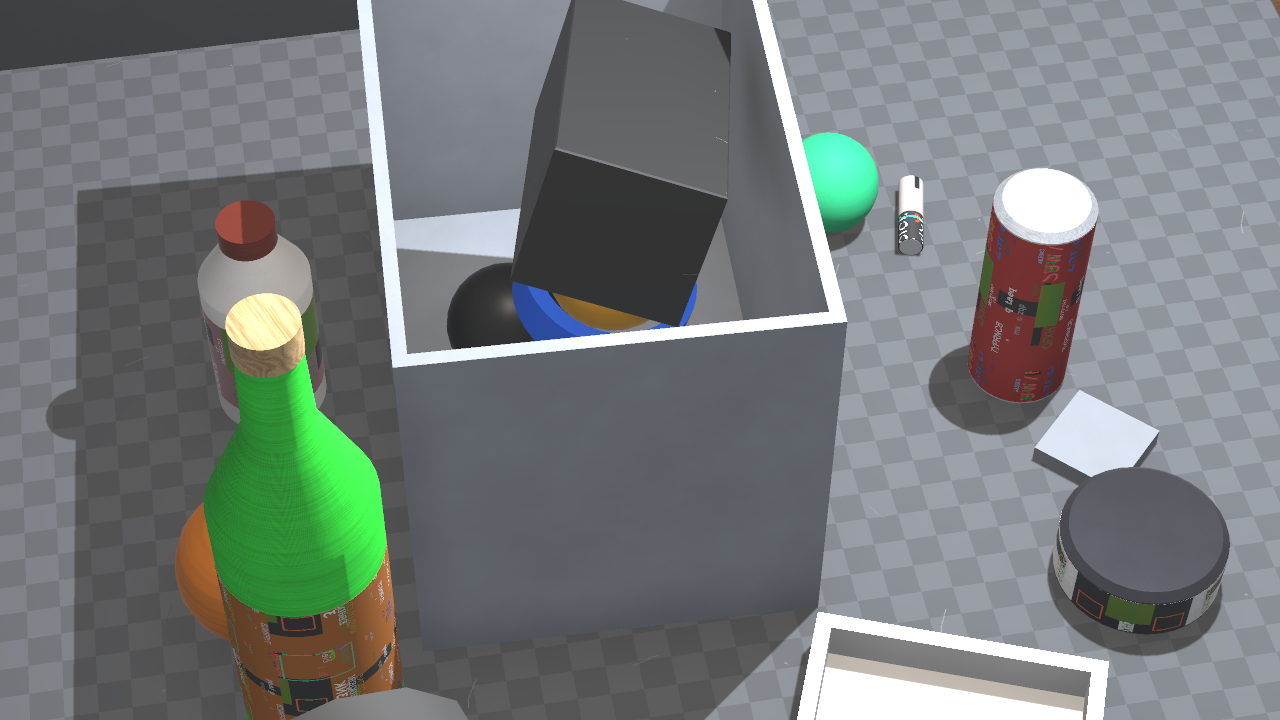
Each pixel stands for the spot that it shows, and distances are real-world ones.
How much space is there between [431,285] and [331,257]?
6.3cm

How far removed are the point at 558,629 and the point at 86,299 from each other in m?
0.349

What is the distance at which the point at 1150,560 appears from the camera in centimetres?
126.2

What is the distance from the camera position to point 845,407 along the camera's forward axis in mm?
1369

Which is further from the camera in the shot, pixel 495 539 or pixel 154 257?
pixel 154 257

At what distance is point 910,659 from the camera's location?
1.253m

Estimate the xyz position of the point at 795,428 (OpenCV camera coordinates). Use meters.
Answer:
(0.072, 0.032, 1.170)

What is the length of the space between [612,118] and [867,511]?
0.270 metres

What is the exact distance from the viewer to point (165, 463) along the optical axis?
1.342 meters

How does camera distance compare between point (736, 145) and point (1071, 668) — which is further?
point (736, 145)

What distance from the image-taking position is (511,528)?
1.199 meters

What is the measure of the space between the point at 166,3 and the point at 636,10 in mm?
495

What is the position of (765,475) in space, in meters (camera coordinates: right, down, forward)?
(0.059, 0.054, 1.194)

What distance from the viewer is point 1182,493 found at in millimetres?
1289

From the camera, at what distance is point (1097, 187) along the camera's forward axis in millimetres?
1476

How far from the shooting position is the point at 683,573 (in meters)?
1.246

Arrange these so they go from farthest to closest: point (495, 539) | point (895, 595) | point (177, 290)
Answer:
point (177, 290) > point (895, 595) > point (495, 539)
